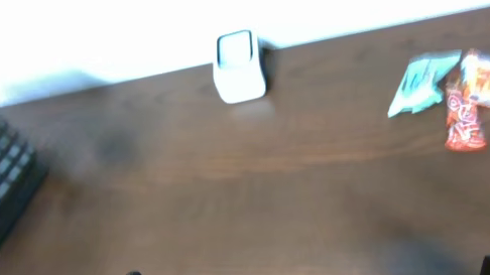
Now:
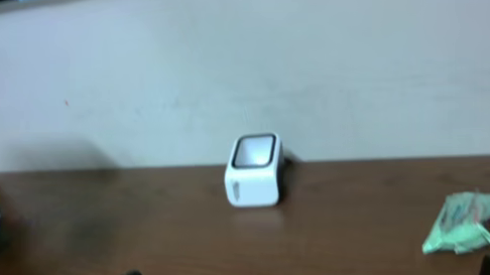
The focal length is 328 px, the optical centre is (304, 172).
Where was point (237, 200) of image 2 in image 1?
[230, 99]
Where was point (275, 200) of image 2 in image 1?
[264, 91]
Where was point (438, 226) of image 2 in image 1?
[399, 93]
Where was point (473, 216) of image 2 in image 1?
[426, 81]
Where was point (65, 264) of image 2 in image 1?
[107, 175]
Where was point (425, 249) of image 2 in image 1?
[390, 114]
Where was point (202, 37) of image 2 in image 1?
out of view
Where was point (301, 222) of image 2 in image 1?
[289, 106]
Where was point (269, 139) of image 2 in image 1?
[246, 34]
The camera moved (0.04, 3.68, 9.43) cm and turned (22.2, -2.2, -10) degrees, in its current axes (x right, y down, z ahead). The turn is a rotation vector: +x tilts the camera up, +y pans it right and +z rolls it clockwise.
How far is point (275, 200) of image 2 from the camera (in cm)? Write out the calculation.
Same point in image 1: (264, 91)
Lens distortion: small
Without the rotation = (264, 91) rotated by (-22.2, 2.2, 10) degrees = (281, 215)
Shift in y = 215 - 200 = 15 px
Pixels from centre = 215 - 172 = 43 px
Depth = (focal length · move down - pixels from centre · move ahead) / shift = (328 · 3.68 - 43 · 9.43) / 15 = (1207.04 - 405.49) / 15 = 801.55 / 15 = 53.4 cm
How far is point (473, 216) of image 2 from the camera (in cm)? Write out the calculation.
Same point in image 1: (426, 81)
Lens distortion: small
Without the rotation = (426, 81) rotated by (-22.2, 2.2, 10) degrees = (441, 233)
Shift in x = 441 - 473 = -32 px
Pixels from centre = 441 - 304 = 137 px
Depth = (focal length · move right - pixels from centre · move ahead) / shift = (328 · 0.04 - 137 · 9.43) / (-32) = (13.12 - 1291.91) / (-32) = -1278.79 / (-32) = 40.0 cm
